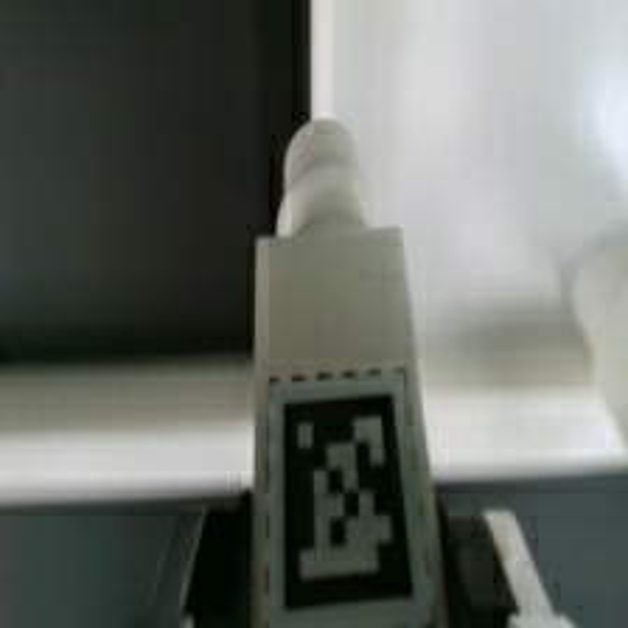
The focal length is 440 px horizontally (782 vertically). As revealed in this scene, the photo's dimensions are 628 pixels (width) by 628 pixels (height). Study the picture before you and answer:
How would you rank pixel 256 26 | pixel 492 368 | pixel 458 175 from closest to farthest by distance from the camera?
pixel 256 26 < pixel 458 175 < pixel 492 368

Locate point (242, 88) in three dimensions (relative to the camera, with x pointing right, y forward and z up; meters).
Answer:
(-0.031, 0.180, 0.050)

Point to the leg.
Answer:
[332, 365]

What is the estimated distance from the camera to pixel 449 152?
190 mm

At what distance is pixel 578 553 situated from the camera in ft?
0.919

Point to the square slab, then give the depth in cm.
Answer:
(463, 169), 19.2 cm

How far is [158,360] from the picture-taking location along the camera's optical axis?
8.72 inches

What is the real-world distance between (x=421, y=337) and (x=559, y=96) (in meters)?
0.083

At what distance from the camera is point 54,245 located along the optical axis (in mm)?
199

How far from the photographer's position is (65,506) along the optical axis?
25.4 cm

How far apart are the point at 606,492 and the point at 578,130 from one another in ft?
0.460

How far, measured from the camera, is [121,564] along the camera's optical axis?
271 millimetres

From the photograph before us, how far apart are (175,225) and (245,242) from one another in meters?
0.031

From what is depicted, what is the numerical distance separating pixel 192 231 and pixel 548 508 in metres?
0.223

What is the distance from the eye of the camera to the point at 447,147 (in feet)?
0.620

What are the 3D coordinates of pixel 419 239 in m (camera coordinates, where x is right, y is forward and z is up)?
(0.046, 0.202, 0.018)

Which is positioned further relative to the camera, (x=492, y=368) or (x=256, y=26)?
(x=492, y=368)

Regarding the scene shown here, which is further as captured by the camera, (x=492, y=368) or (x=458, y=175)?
(x=492, y=368)

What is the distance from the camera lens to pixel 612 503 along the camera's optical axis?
265mm
